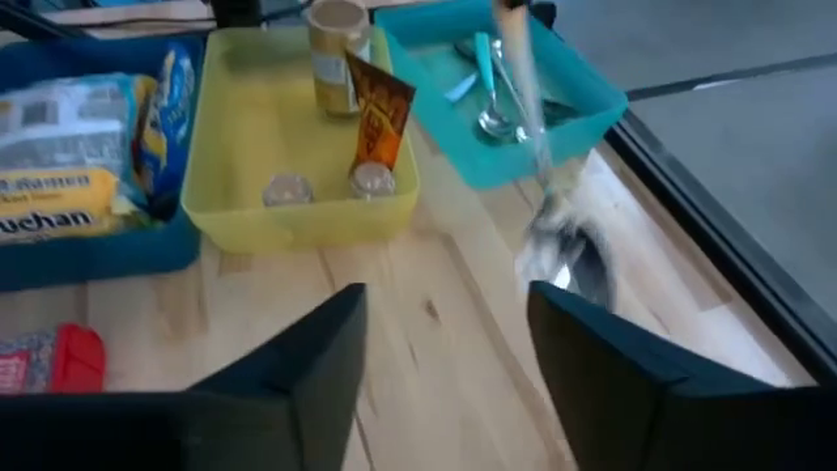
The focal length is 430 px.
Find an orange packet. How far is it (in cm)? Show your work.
Location: (385, 93)
Endpoints: (380, 68), (385, 166)
Apparent size = √((385 − 380)² + (166 − 68)²) = 98 px
Physical size ≈ 8.1 cm
Distance from the camera = focal length × physical size ÷ apparent size = 430 × 8.1 ÷ 98 = 35.5 cm
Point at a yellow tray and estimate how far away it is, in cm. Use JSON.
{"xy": [266, 135], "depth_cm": 46.0}
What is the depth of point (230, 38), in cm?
47.4
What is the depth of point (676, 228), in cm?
43.0
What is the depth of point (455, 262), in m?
0.387
